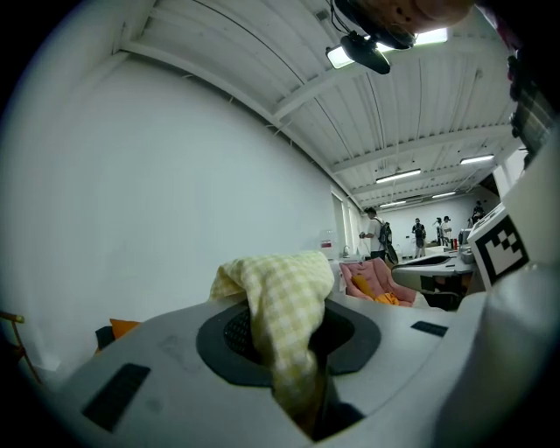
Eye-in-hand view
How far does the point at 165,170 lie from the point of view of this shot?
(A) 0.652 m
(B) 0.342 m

(A) 0.652 m

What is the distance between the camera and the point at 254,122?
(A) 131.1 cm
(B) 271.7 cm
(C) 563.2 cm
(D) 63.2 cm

(A) 131.1 cm

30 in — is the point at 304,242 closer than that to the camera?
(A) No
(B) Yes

(A) No

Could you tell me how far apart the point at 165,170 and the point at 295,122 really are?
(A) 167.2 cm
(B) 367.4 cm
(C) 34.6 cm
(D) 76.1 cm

(A) 167.2 cm

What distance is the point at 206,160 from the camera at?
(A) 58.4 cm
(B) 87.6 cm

(B) 87.6 cm

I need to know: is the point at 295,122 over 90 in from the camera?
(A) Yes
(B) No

(B) No

